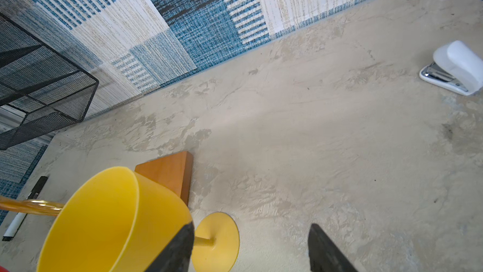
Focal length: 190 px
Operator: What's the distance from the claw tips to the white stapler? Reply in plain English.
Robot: The distance separating the white stapler from the fingertips is 29.7 centimetres.
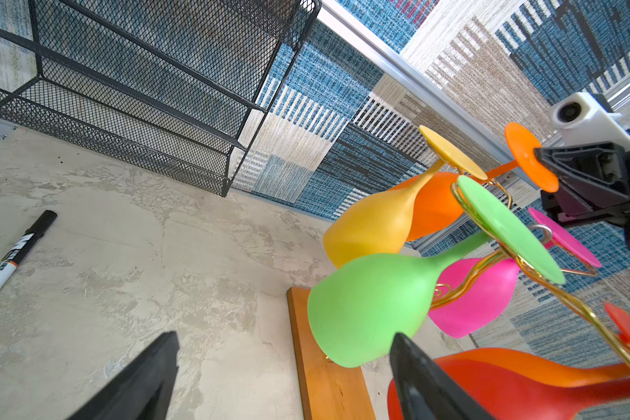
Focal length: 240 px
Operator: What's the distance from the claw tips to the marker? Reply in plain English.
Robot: The distance separating the marker from the fingertips is 36.5 centimetres.
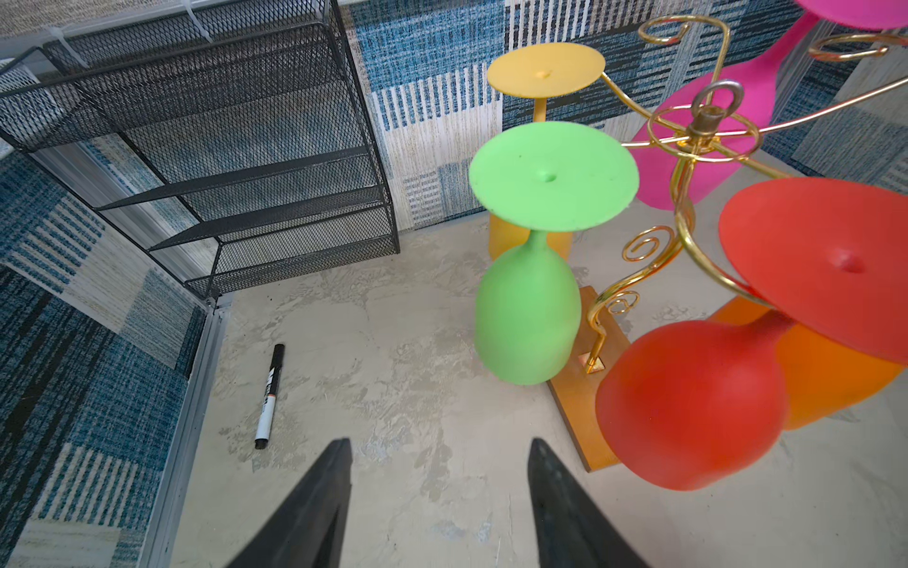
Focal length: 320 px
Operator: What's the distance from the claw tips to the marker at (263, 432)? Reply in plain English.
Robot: The distance separating the marker from the fingertips is 43.5 centimetres.
